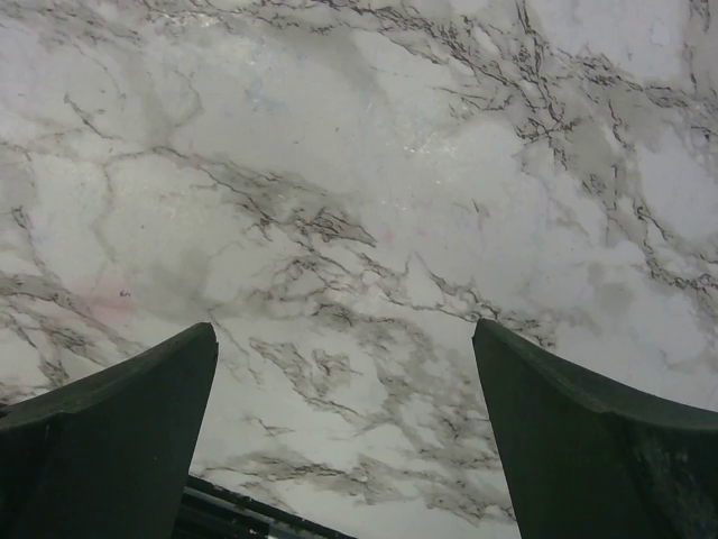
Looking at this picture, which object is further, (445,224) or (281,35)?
(445,224)

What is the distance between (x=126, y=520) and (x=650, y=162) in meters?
0.31

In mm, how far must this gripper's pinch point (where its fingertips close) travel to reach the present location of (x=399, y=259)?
129

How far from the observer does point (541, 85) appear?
24.7 cm

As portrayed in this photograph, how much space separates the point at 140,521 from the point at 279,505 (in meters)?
0.25

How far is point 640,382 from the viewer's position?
31.2 centimetres

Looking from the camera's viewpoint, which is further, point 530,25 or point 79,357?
point 79,357

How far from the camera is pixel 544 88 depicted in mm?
248

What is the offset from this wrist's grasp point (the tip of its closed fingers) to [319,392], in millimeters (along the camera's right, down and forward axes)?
(-23, 61, 147)

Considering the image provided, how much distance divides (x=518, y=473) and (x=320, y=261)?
0.595ft

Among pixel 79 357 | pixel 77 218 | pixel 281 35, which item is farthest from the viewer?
pixel 79 357

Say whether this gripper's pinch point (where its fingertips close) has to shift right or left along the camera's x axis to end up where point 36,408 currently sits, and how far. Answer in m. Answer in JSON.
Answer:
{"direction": "left", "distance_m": 0.053}

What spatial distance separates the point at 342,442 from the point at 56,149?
25.3 cm

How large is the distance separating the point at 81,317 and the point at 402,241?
20.3 centimetres

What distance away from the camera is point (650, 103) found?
0.25 metres

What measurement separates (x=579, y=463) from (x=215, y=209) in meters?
0.23

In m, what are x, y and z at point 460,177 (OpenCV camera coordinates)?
(0.058, -0.055, 0.260)

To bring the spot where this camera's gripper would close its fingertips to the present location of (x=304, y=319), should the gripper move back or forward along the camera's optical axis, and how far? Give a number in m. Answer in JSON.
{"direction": "forward", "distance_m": 0.130}

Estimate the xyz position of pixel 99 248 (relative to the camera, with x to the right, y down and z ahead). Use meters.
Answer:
(-0.155, -0.014, 0.257)

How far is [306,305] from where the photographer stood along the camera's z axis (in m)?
0.28

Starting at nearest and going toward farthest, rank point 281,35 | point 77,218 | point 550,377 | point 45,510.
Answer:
point 45,510
point 550,377
point 281,35
point 77,218

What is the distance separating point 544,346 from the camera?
29.8cm

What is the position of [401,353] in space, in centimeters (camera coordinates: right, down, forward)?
(2.6, 5.4, 29.1)

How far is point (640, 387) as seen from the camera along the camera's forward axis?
31.3cm

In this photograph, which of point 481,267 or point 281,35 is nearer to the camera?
point 281,35

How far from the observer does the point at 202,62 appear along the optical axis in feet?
0.76

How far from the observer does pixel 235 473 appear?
1.019ft
